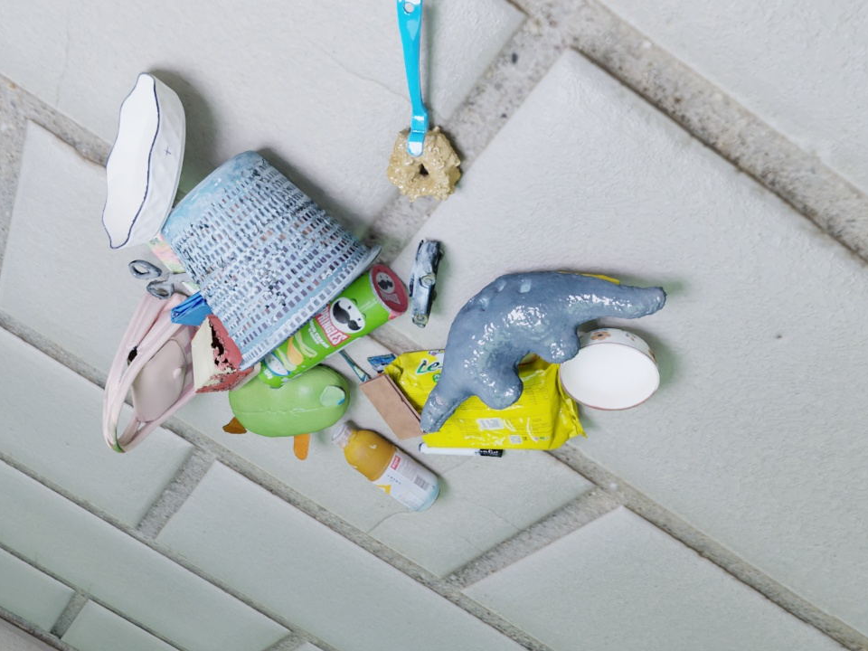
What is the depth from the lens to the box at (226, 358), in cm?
114.5
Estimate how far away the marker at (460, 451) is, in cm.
125.8
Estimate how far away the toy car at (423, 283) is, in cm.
102.8
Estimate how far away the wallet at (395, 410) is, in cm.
115.8
